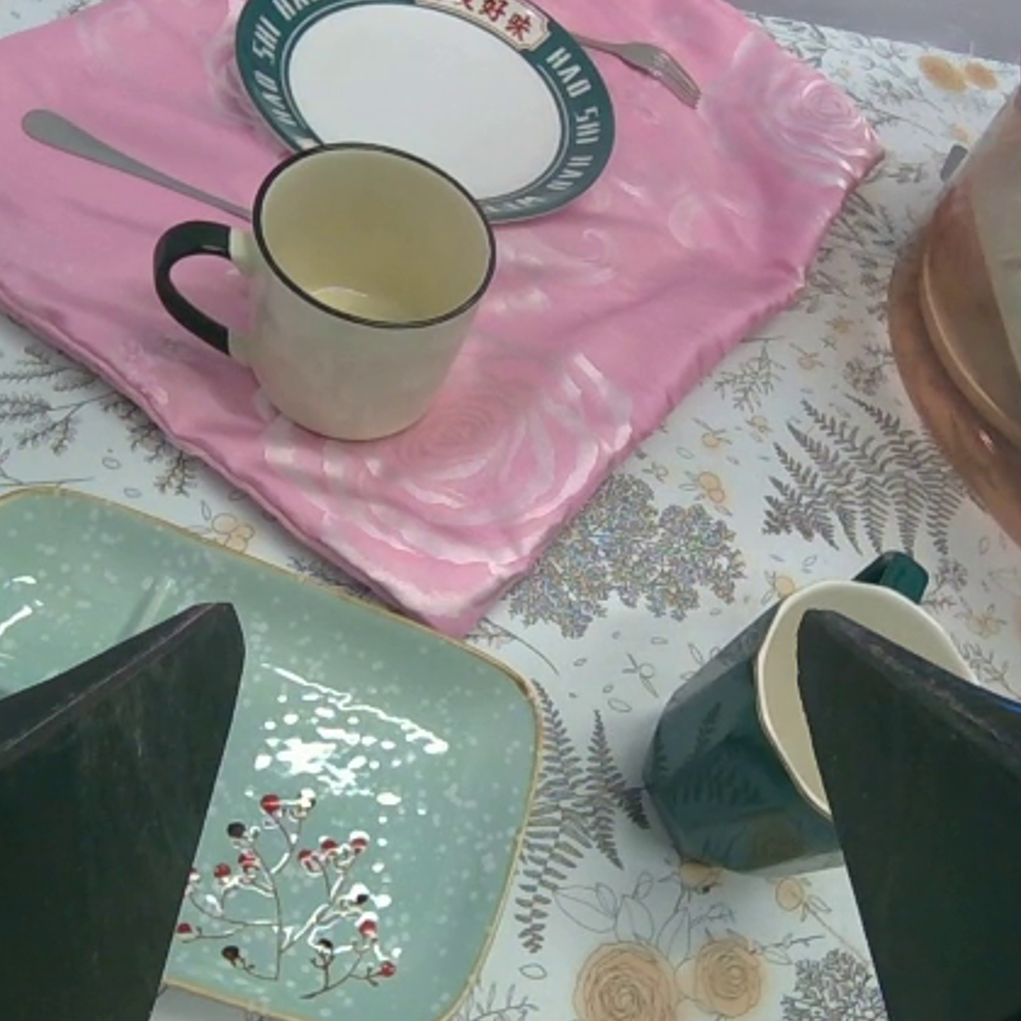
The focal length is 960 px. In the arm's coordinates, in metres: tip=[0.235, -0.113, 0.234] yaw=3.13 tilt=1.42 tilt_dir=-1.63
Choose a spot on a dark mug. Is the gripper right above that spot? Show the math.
Dark mug: at (740, 752)
Spot straight below the gripper: (324, 869)
Gap right in the picture: about 0.108 m
Gap up in the picture: about 0.025 m
Picture right, in the arm's axes = (cos(yaw), sin(yaw)) = (cos(3.13), sin(3.13)) = (-1.000, 0.012)
Picture up, in the arm's axes = (-sin(yaw), cos(yaw)) = (-0.012, -1.000)
Move = gap right * picture right + gap up * picture up = 0.108 * (-1.000, 0.012) + 0.025 * (-0.012, -1.000) = (-0.108, -0.024) m
New position = tip + move = (0.235, -0.113) + (-0.108, -0.024) = (0.127, -0.137) m
Length of the move = sqrt((-0.108)^2 + (-0.024)^2) = 0.111 m
Lined up (within 0.02 m)? 0.111 >= 0.02, so no
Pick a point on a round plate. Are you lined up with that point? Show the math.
Round plate: at (419, 83)
Spot straight below the gripper: (324, 869)
Gap right in the picture: about 0.002 m
Gap up in the picture: about 0.397 m
Picture right, in the arm's axes = (cos(yaw), sin(yaw)) = (cos(3.13), sin(3.13)) = (-1.000, 0.012)
Picture up, in the arm's axes = (-sin(yaw), cos(yaw)) = (-0.012, -1.000)
Move = gap right * picture right + gap up * picture up = 0.002 * (-1.000, 0.012) + 0.397 * (-0.012, -1.000) = (-0.007, -0.397) m
New position = tip + move = (0.235, -0.113) + (-0.007, -0.397) = (0.228, -0.510) m
Length of the move = sqrt((-0.007)^2 + (-0.397)^2) = 0.397 m
Lined up (within 0.02 m)? 0.397 >= 0.02, so no
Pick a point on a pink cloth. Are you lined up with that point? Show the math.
Pink cloth: at (642, 290)
Spot straight below the gripper: (324, 869)
Gap right in the picture: about 0.126 m
Gap up in the picture: about 0.286 m
Picture right, in the arm's axes = (cos(yaw), sin(yaw)) = (cos(3.13), sin(3.13)) = (-1.000, 0.012)
Picture up, in the arm's axes = (-sin(yaw), cos(yaw)) = (-0.012, -1.000)
Move = gap right * picture right + gap up * picture up = 0.126 * (-1.000, 0.012) + 0.286 * (-0.012, -1.000) = (-0.129, -0.284) m
New position = tip + move = (0.235, -0.113) + (-0.129, -0.284) = (0.106, -0.397) m
Length of the move = sqrt((-0.129)^2 + (-0.284)^2) = 0.312 m
Lined up (within 0.02 m)? 0.312 >= 0.02, so no
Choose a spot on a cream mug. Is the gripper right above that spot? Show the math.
Cream mug: at (363, 290)
Spot straight below the gripper: (324, 869)
Gap right in the picture: about -0.013 m (measured in the arm's xy plane; from this camera angle, the point appears right of the landing spot)
Gap up in the picture: about 0.239 m
Picture right, in the arm's axes = (cos(yaw), sin(yaw)) = (cos(3.13), sin(3.13)) = (-1.000, 0.012)
Picture up, in the arm's axes = (-sin(yaw), cos(yaw)) = (-0.012, -1.000)
Move = gap right * picture right + gap up * picture up = -0.013 * (-1.000, 0.012) + 0.239 * (-0.012, -1.000) = (0.010, -0.239) m
New position = tip + move = (0.235, -0.113) + (0.010, -0.239) = (0.245, -0.352) m
Length of the move = sqrt(0.010^2 + (-0.239)^2) = 0.239 m
Lined up (within 0.02 m)? 0.239 >= 0.02, so no
